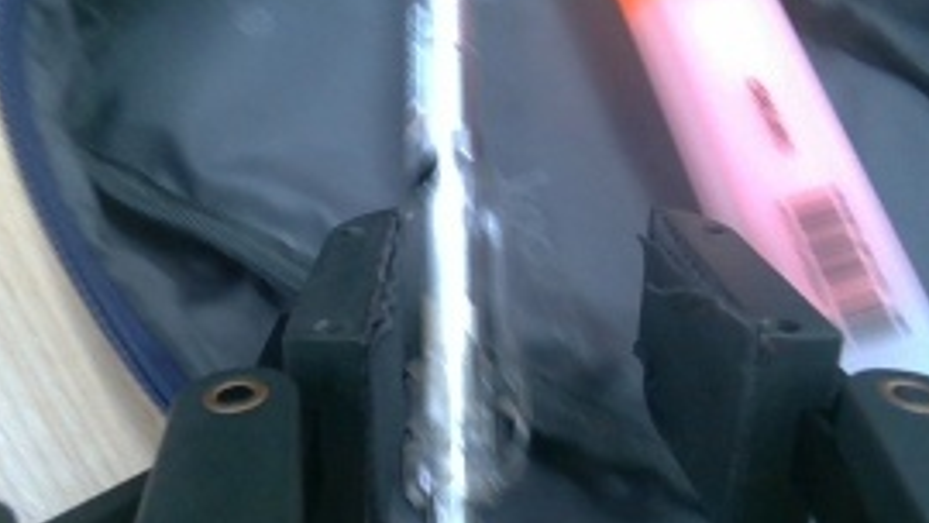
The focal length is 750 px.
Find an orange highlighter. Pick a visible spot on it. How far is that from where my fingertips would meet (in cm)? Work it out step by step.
Where the fingertips would meet: at (518, 270), depth: about 11.2 cm
Orange highlighter: at (772, 166), depth: about 11.5 cm
Ahead = object depth - fingertip depth = 11.5 - 11.2 = 0.3 cm
Right of the fingertips: about 3.9 cm
Down from the fingertips: about -1.6 cm
Straight-line distance = sqrt(ahead^2 + right^2 + down^2) = sqrt(0.3^2 + 3.9^2 + (-1.6)^2) = 4.2 cm
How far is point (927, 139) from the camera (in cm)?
13.9
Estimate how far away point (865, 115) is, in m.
0.141
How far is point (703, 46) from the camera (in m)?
0.122
